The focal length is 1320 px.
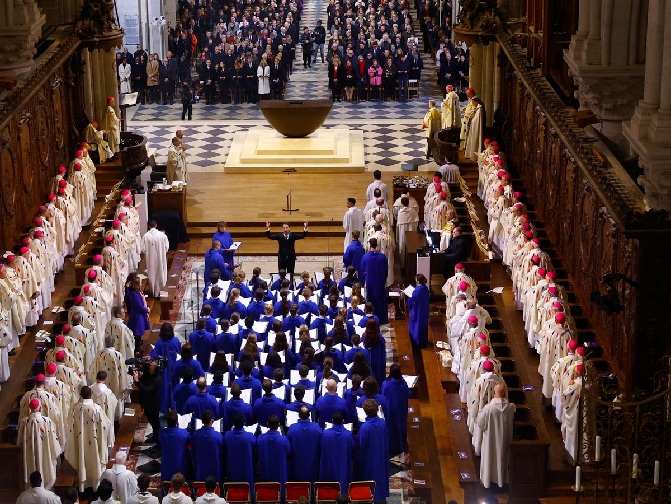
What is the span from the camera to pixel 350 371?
1594 centimetres

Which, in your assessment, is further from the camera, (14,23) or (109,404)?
(14,23)

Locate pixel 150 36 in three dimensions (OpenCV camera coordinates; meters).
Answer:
(-4.87, -5.67, 34.66)

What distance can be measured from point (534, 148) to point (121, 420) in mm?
8973

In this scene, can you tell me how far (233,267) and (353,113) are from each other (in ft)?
41.6

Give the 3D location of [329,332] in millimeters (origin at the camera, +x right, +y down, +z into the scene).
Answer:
(-76, 1039, 16986)

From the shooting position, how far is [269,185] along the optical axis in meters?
25.5

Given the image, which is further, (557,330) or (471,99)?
(471,99)

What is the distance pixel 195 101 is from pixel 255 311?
17.0m

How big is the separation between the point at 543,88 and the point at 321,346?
20.6 ft

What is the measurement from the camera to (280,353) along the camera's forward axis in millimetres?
16474

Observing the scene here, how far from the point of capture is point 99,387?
1503cm

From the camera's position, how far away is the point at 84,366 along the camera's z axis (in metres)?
16.4

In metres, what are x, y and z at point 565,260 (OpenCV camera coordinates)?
(3.36, 0.13, 19.39)

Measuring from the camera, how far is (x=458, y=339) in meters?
17.0

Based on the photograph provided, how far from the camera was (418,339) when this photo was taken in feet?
60.9

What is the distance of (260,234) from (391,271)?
11.5ft

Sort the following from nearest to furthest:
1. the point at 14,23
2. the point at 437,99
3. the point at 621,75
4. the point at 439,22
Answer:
the point at 621,75 < the point at 14,23 < the point at 437,99 < the point at 439,22

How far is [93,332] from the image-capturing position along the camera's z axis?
16877mm

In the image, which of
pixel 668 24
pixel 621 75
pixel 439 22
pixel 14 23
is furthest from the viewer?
pixel 439 22

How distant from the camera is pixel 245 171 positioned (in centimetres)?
2634

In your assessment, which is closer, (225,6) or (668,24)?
(668,24)

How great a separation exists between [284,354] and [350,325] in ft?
3.86
